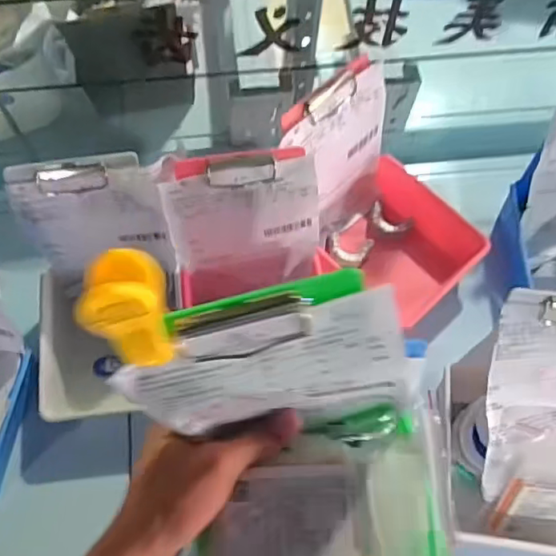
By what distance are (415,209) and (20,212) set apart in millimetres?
442

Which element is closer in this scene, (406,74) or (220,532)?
(220,532)

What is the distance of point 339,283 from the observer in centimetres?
26.8

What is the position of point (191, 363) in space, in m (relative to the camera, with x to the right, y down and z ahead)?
(-0.044, 0.043, 0.283)

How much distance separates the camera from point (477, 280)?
674mm

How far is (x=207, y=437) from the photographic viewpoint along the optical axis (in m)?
0.35

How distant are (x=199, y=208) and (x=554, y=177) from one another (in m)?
0.38

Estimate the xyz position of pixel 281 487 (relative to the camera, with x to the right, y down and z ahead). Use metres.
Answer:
(0.002, 0.133, 0.352)

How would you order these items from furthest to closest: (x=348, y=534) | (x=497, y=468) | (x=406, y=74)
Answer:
(x=406, y=74)
(x=497, y=468)
(x=348, y=534)

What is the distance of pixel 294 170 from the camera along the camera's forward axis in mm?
529

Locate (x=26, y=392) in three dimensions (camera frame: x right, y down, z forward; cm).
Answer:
(-26.9, 12.2, 58.6)

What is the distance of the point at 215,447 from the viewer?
346 mm

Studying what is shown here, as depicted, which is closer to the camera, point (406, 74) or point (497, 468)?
point (497, 468)

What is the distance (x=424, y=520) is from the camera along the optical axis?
0.33 meters

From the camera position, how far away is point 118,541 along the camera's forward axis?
1.061 feet

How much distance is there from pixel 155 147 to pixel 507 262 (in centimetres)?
45.1

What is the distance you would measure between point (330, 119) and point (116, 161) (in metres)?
0.21

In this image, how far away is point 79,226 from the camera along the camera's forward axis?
0.55 meters

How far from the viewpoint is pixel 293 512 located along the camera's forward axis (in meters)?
0.35

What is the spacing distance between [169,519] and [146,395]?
9.1 centimetres

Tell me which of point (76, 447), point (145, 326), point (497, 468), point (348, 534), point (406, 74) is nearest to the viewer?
point (145, 326)

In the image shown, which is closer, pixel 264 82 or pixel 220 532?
pixel 220 532

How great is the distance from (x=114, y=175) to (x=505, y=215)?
0.47 metres
